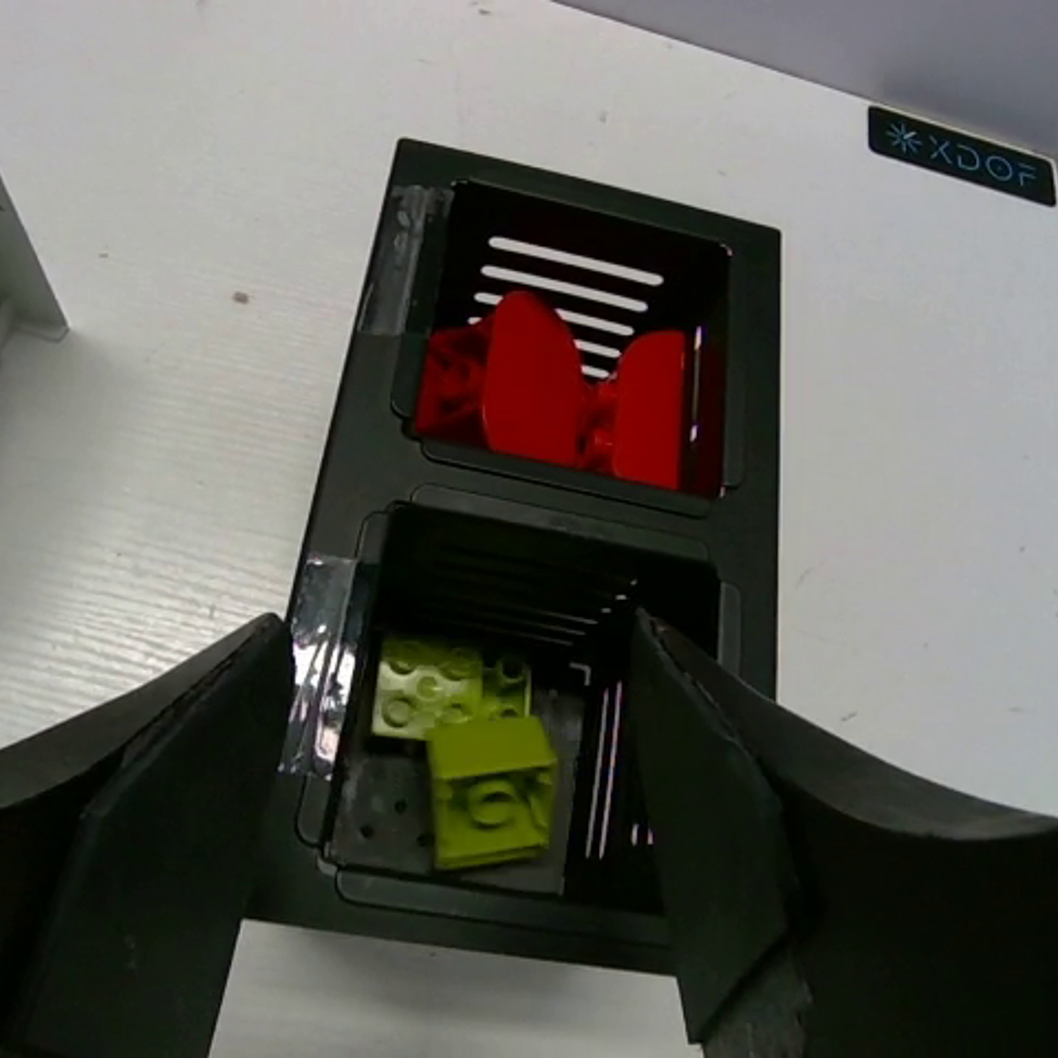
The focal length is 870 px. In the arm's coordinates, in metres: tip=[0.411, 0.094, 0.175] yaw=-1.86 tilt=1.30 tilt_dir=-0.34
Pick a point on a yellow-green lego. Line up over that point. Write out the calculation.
Yellow-green lego: pixel (492, 765)
Where the gripper would land: (403, 756)
Gap right in the image ≈ 0.024 m
Gap up in the image ≈ -0.006 m
Image right, in the arm's axes = (cos(yaw), sin(yaw)) = (cos(-1.86), sin(-1.86)) = (-0.285, -0.958)
Image up, in the arm's axes = (-sin(yaw), cos(yaw)) = (0.958, -0.285)
Move = gap right × image right + gap up × image up = 0.024 × (-0.285, -0.958) + (-0.006) × (0.958, -0.285) = (-0.013, -0.021) m
Goal = tip + move = (0.411, 0.094) + (-0.013, -0.021) = (0.398, 0.073) m
Length of the move = √((-0.013)² + (-0.021)²) = 0.025 m
Lined up before the move (within 0.02 m)? 0.025 ≥ 0.02, so no
